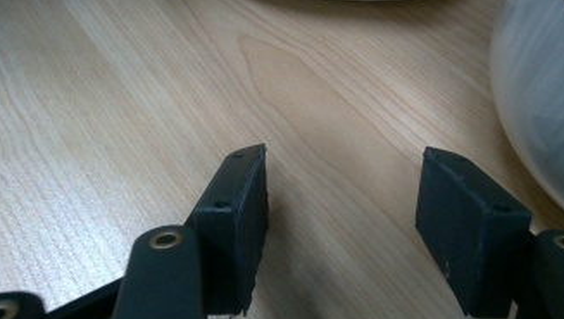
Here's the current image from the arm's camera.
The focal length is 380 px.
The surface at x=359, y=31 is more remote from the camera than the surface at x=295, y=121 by 2 centimetres.
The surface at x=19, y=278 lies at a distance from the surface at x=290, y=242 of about 7 centimetres.
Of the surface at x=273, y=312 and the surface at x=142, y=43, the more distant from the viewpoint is the surface at x=142, y=43.
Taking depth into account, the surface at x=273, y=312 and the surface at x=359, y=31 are 11 centimetres apart.
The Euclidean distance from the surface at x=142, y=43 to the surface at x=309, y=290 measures 11 centimetres.
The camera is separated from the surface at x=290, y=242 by 11 centimetres.
